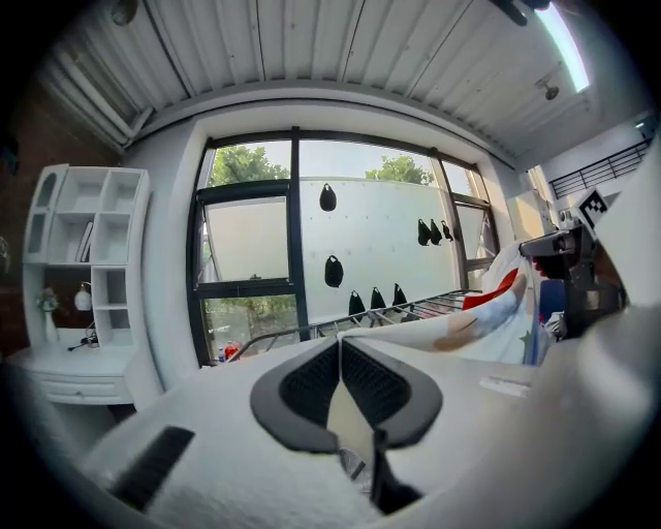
**Question:** How far from the surface at (272, 236) is the surface at (257, 280)? Tell me briefly.
**Answer:** That's roughly 39 cm.

**Question:** does the surface at (354, 261) exceed 280 cm in distance from the camera
Reply YES or NO.
**Answer:** NO

**Question:** Could you check if the surface at (317, 256) is closer to the camera than 200 cm? Reply YES or NO.
**Answer:** YES

